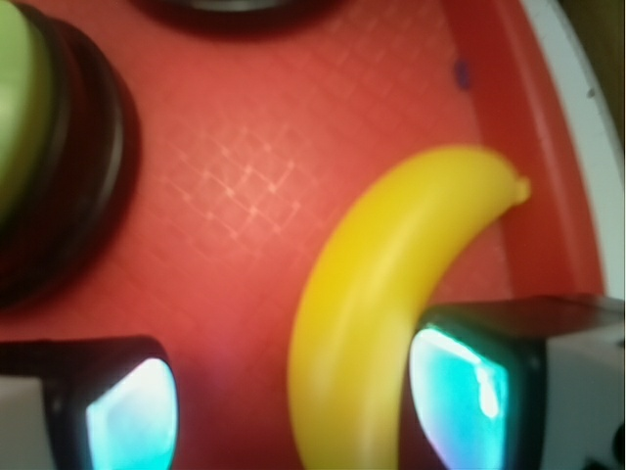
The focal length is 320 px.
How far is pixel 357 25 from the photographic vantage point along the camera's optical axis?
3.78 inches

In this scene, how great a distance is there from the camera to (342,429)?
6.4cm

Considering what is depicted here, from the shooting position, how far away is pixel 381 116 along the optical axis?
0.094 m

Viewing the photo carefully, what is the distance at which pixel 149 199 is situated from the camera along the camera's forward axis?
3.50 inches

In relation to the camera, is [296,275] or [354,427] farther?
[296,275]

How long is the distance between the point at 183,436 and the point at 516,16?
142 mm

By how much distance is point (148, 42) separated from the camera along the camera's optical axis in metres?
0.093

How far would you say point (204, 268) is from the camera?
0.088 metres

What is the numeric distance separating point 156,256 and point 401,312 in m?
0.064

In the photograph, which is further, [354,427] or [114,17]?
[114,17]

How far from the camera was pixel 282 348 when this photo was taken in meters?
0.086

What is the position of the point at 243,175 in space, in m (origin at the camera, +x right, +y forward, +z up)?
(-0.015, 0.090, 0.018)

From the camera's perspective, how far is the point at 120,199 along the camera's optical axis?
0.290ft

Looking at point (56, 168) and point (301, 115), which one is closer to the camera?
point (56, 168)

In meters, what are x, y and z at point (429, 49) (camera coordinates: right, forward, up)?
(0.041, 0.096, 0.059)

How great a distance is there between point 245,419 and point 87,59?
0.103 m

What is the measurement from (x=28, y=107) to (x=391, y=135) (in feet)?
0.289

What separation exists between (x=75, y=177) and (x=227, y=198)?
3.7 cm

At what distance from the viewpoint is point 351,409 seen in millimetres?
64

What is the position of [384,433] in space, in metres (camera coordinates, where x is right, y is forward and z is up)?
(0.018, 0.064, -0.040)
